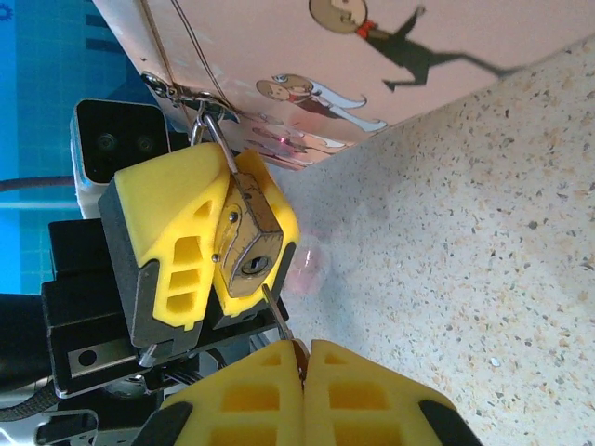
Prompt: Please say which is farther from the gripper's fingertips: the keyhole at (252,266) or the hasp at (187,91).
Response: hasp

Prompt: Up or down: which image direction moves the gripper away from the padlock at (249,233)?
Response: down

Prompt: If the gripper heads right from where it is now, is it moving toward the padlock at (249,233)? Answer yes or no.
Response: no

